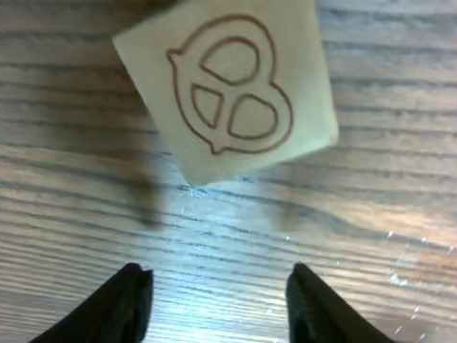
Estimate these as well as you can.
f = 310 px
[INFO] hand move to the tower near 227,87: 4 millimetres to the right, 62 millimetres up and 19 millimetres back.
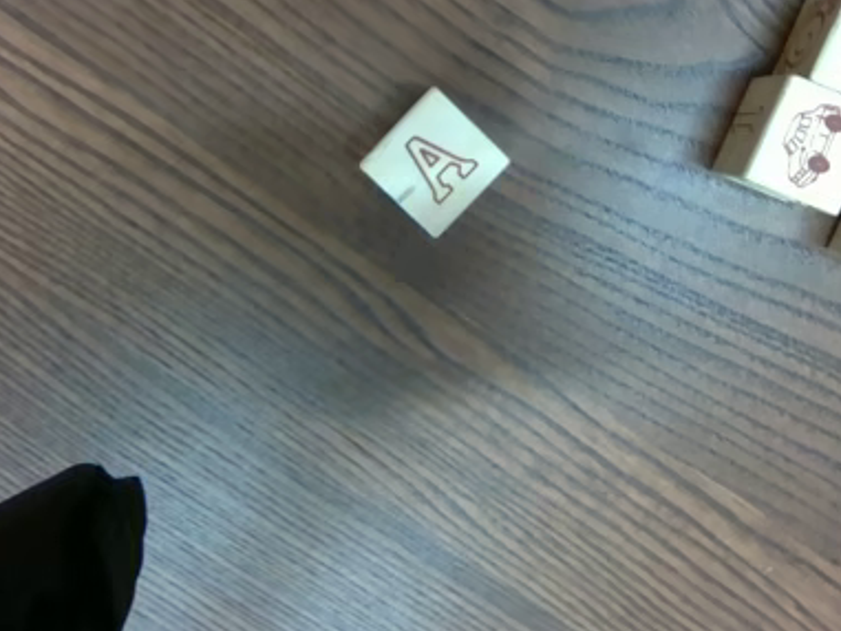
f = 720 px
[INFO] hand move to the lone cube near 433,170: 9 millimetres to the left, 8 millimetres up and 114 millimetres forward.
